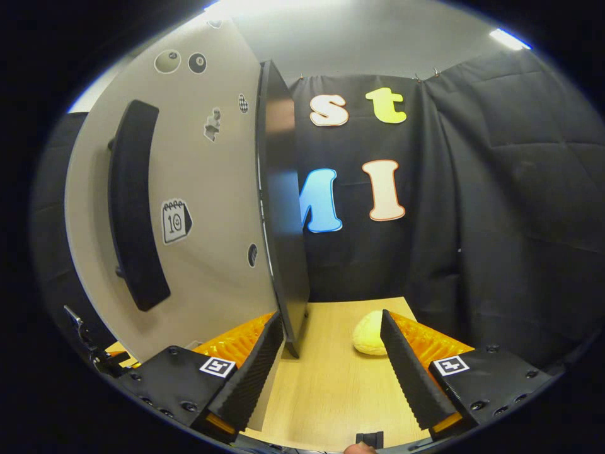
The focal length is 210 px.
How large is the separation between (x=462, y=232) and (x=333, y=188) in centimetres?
57.7

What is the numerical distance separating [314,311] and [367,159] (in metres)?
0.754

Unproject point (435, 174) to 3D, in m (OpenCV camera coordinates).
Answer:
(0.565, -0.263, 0.704)

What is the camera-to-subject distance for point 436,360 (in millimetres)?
55

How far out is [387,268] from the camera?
0.790 m

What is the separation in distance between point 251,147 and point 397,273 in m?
0.784

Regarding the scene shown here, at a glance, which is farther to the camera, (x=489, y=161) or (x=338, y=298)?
(x=338, y=298)

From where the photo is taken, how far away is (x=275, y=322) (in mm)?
132

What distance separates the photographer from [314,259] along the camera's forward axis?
0.839 meters

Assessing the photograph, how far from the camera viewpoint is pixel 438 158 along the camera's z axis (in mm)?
692

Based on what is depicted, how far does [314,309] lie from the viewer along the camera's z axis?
29.85 inches

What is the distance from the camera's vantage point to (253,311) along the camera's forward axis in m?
0.299

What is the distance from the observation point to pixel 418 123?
73.0cm

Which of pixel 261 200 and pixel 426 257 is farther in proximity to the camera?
pixel 426 257

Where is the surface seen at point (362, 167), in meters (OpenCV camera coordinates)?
(0.249, -0.289, 0.792)

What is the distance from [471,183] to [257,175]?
0.753 metres

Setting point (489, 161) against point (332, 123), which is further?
point (332, 123)

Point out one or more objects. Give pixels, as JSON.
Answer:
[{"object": "cabinet door", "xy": [282, 207]}]
